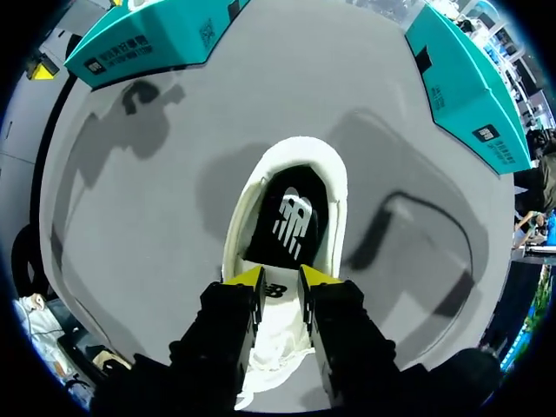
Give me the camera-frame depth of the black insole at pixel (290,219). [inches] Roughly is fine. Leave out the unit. 6
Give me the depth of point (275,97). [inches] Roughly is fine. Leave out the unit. 8
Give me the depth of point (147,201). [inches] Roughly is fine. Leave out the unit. 8
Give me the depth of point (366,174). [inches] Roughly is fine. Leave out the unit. 8
